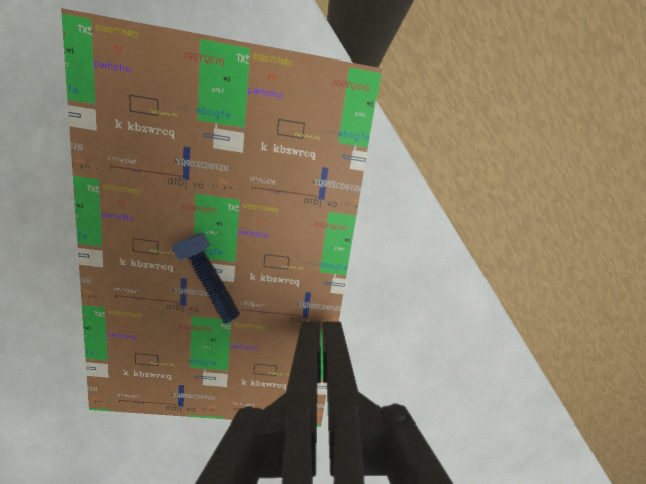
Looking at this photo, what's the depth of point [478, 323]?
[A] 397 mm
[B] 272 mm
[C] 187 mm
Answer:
C
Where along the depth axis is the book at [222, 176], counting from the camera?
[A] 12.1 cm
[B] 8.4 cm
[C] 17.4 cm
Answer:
A
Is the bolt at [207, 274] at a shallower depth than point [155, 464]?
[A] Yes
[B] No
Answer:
A
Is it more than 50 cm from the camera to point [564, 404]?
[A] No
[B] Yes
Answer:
B
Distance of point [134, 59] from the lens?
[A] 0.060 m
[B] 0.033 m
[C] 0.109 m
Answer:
C
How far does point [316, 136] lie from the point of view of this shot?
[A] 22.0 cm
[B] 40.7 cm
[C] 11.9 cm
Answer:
C
